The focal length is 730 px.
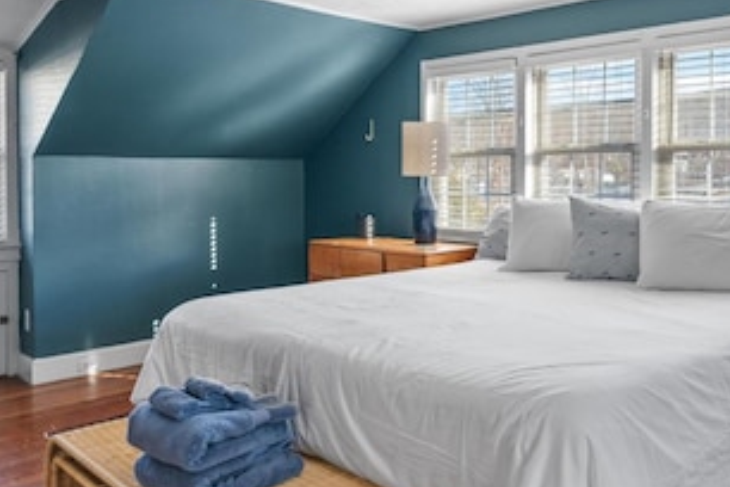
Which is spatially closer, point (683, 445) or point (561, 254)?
point (683, 445)

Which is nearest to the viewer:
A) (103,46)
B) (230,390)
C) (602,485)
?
(602,485)

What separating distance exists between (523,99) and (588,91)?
1.45 feet

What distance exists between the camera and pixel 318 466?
6.80 ft

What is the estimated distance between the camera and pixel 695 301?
2573 mm

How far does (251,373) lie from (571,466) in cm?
120

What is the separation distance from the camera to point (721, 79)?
3.37 metres

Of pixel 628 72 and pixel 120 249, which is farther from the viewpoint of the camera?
pixel 120 249

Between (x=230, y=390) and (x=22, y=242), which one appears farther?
(x=22, y=242)

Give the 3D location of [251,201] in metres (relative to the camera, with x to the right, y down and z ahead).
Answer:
(-0.83, -0.34, 5.82)

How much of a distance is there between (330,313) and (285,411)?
0.52 m

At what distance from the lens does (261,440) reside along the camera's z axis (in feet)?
6.55

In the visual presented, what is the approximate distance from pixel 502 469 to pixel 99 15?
3.34 m

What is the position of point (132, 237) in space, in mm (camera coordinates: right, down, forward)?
(-1507, -61, 5255)

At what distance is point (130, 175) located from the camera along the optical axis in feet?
17.2

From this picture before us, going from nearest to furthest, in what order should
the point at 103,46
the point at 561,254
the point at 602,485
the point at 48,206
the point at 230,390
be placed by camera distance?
the point at 602,485 < the point at 230,390 < the point at 561,254 < the point at 103,46 < the point at 48,206

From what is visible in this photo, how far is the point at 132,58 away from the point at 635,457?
12.0 ft

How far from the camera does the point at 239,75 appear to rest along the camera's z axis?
4.72m

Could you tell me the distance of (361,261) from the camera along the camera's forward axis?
4.60m

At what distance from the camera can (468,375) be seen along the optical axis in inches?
70.2

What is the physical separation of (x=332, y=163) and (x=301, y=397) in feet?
12.4

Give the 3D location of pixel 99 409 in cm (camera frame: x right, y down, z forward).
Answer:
(-138, 87, 433)

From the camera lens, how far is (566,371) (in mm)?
1738
